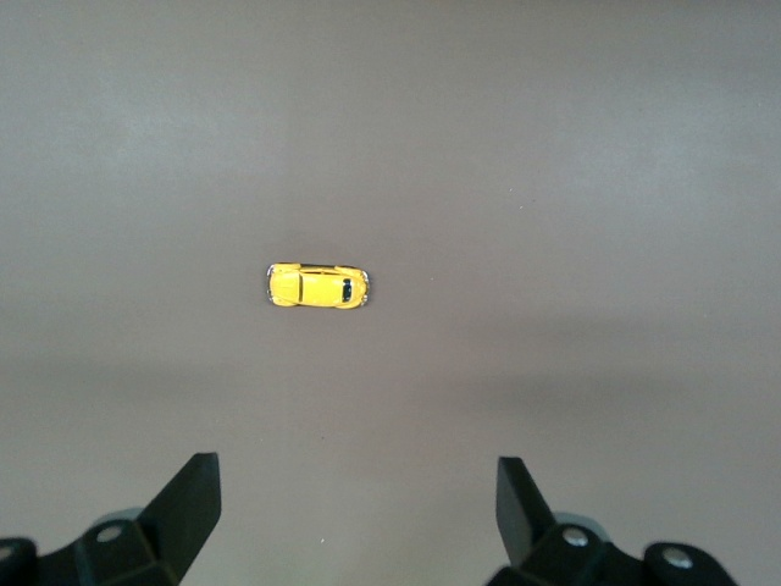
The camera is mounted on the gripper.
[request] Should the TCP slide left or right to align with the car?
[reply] Left.
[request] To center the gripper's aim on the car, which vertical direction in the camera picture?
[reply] Up.
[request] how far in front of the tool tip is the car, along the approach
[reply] About 34.8 centimeters.
